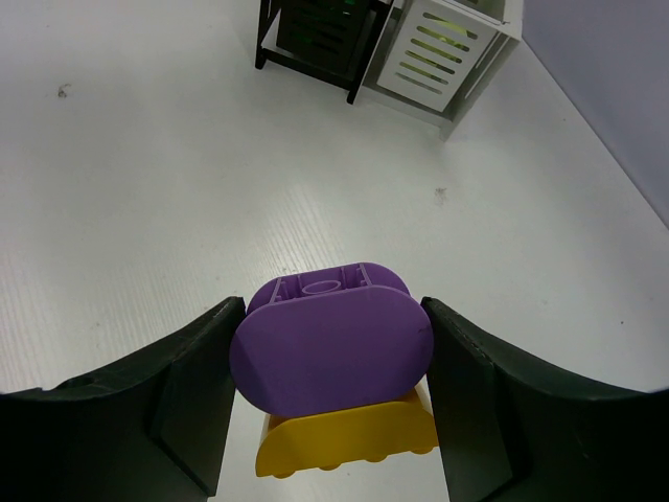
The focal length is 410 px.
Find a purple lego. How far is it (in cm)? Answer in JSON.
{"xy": [330, 339], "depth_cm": 12.3}
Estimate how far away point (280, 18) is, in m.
0.38
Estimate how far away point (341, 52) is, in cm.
39.2
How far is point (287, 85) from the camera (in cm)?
42.0
